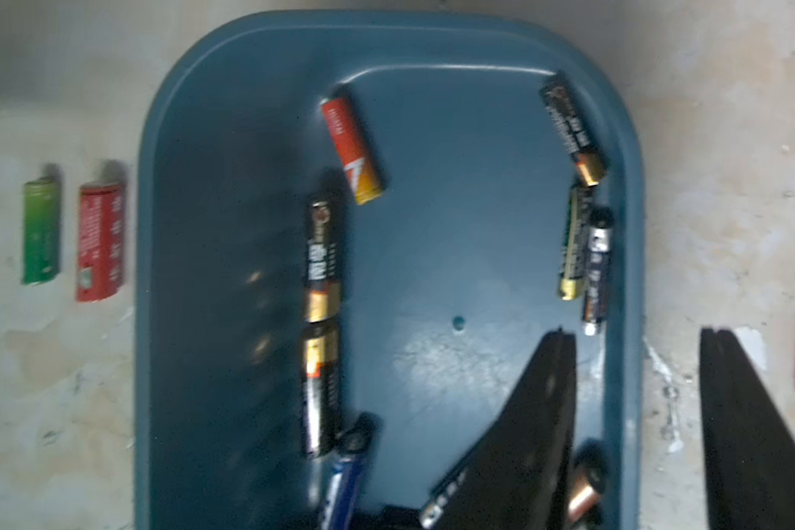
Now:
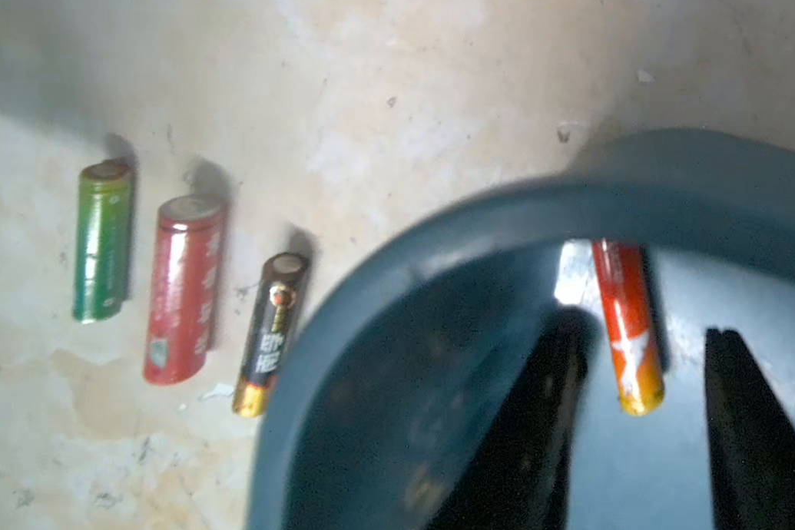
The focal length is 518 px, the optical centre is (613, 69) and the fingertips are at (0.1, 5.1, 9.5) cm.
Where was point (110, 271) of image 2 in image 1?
[47, 248]
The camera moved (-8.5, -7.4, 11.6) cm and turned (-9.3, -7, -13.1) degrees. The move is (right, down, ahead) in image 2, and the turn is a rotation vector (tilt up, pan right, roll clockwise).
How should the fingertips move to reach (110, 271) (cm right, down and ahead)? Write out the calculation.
In image 1: (47, 248)
Lens distortion: small
With the camera's turn undone = (47, 248) rotated by (9.3, 7, 13.1) degrees = (167, 37)
Disparity in y = 37 − 271 = -234 px
Pixels from centre = 37 − 69 = -32 px
Depth = (focal length × move down − pixels from centre × move ahead) ÷ disparity = (518 × (-7.4) − (-32) × 11.6) ÷ (-234) = (-3833.2 − (-371.2)) ÷ (-234) = -3462 ÷ (-234) = 14.8 cm
Right of the camera ≈ -14.4 cm
Down from the camera ≈ 5.4 cm
From the fingertips = (right, down, depth) − fingertips = (-14.4, 5.4, 14.8) − (0.1, 5.1, 9.5) = (-14.5, 0.3, 5.3) cm
Between the fingers? no
